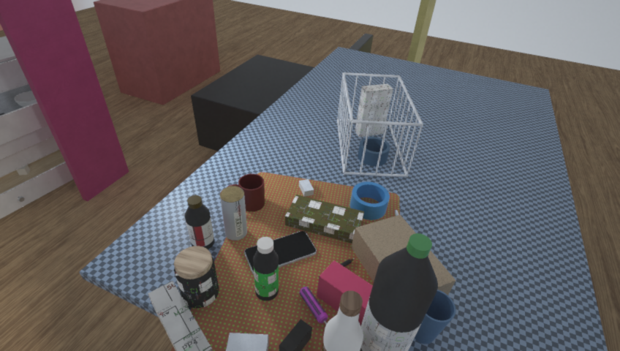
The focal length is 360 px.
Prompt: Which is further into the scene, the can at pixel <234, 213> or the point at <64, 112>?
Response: the point at <64, 112>

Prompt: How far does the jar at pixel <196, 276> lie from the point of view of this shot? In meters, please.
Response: about 0.652 m

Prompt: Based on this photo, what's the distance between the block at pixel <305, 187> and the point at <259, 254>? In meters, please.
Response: about 0.357 m

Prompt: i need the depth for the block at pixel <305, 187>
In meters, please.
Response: about 0.991 m

